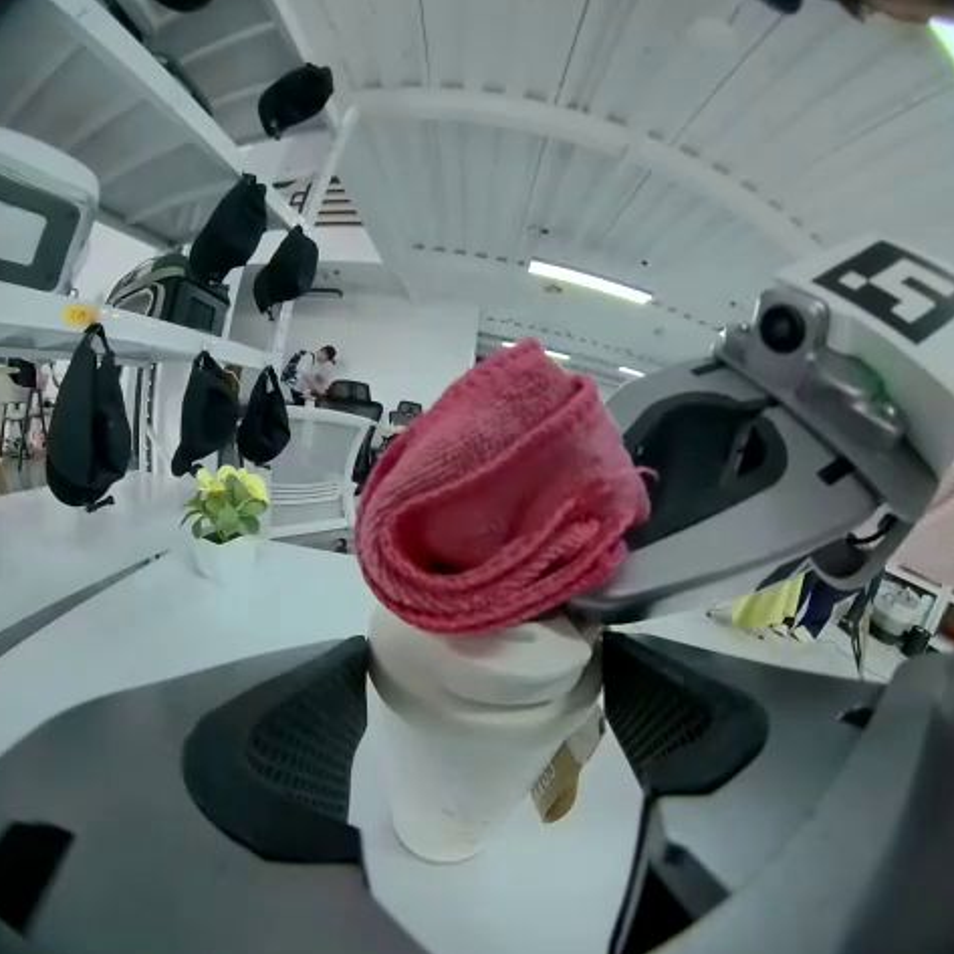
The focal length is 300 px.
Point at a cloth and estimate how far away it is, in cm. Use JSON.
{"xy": [499, 511], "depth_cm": 8.2}
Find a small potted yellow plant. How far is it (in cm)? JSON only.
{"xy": [224, 515], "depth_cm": 31.1}
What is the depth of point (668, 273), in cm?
251.0
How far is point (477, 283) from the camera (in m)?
3.77
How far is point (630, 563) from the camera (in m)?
0.09
